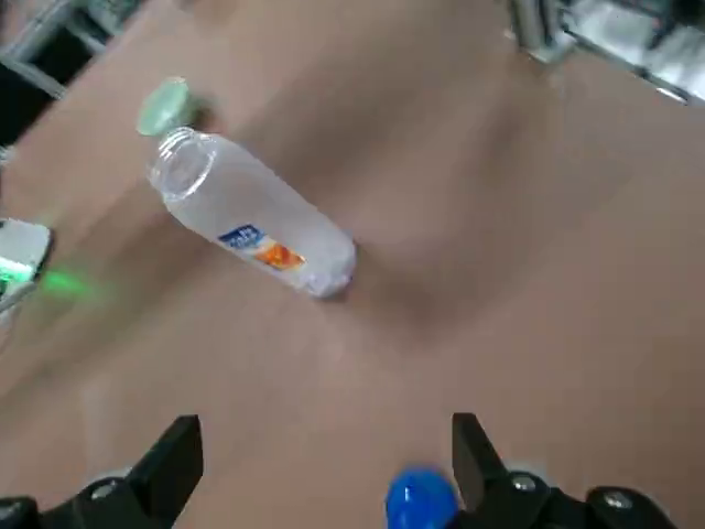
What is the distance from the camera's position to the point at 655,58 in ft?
1.360

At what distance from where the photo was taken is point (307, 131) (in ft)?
2.112

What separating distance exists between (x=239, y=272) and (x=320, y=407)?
0.776ft

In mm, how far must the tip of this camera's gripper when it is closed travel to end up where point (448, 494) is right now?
256

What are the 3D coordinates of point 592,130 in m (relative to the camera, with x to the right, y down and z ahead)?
(0.239, -0.136, 0.425)

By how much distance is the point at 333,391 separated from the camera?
45.8 cm

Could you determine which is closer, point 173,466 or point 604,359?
point 173,466

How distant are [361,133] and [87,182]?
70.4 cm

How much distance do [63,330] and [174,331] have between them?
12.14 inches

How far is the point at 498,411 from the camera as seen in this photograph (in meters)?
0.371

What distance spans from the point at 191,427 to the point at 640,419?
1.097 feet

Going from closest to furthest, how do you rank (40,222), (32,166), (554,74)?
(554,74) < (40,222) < (32,166)

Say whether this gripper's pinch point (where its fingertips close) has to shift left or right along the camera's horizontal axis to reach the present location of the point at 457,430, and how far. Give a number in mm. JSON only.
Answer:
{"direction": "right", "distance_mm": 40}

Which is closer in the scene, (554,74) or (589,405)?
(589,405)

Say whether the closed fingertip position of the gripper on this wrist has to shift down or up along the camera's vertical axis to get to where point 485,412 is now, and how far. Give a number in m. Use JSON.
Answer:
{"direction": "down", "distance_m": 0.075}

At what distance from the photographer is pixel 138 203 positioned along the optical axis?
805mm

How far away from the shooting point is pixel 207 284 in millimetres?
625

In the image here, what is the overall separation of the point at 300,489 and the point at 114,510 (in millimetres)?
390

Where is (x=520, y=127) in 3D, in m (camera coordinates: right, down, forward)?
(0.183, -0.153, 0.467)

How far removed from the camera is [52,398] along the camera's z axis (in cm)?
71.1

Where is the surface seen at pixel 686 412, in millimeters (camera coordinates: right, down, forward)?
(243, 107, 309)

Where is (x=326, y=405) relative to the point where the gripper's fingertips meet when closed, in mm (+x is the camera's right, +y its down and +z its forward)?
(-21, 94, 300)

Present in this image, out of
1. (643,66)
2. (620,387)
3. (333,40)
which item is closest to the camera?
(620,387)

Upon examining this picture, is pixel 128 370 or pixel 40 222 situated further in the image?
pixel 40 222

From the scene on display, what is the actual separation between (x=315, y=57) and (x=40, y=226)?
28.00 inches

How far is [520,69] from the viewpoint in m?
0.496

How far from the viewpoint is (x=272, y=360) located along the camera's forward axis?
0.513 m
